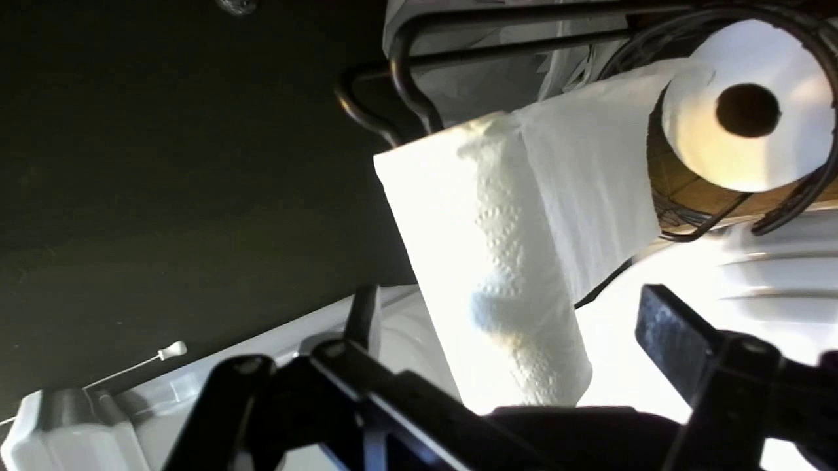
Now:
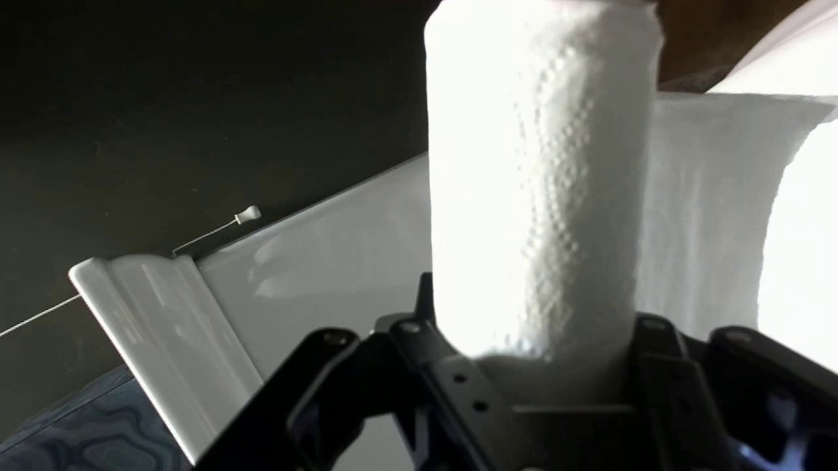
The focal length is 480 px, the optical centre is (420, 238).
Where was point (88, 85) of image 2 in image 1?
[27, 214]
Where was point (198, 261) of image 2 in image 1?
[137, 427]
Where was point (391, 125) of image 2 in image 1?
[326, 268]
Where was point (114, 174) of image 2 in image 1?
[34, 305]
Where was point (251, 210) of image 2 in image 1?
[177, 346]
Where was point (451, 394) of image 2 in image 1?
on the gripper
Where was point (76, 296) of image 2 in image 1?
out of view
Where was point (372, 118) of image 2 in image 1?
[308, 260]
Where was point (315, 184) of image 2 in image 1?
[246, 322]
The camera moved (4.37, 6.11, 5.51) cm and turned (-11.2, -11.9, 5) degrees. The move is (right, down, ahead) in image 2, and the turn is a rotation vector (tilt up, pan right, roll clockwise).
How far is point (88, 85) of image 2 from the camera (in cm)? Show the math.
Same point in image 1: (27, 214)
Lens distortion: small
Without the rotation = (27, 214) rotated by (11.2, 11.9, -5) degrees = (161, 154)
Disparity in x = 161 - 88 = 73 px
Pixels from centre = 161 - 420 = -259 px
Depth = (focal length * move right - pixels from centre * move ahead) / disparity = (480 * 4.37 - (-259) * 5.51) / 73 = (2097.6 - (-1427.09)) / 73 = 3524.69 / 73 = 48.3 cm
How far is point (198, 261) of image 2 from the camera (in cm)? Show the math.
Same point in image 1: (137, 427)
Lens distortion: small
Without the rotation = (137, 427) rotated by (11.2, 11.9, -5) degrees = (280, 330)
Disparity in x = 280 - 198 = 82 px
Pixels from centre = 280 - 420 = -140 px
Depth = (focal length * move right - pixels from centre * move ahead) / disparity = (480 * 4.37 - (-140) * 5.51) / 82 = (2097.6 - (-771.4)) / 82 = 2869 / 82 = 35.0 cm
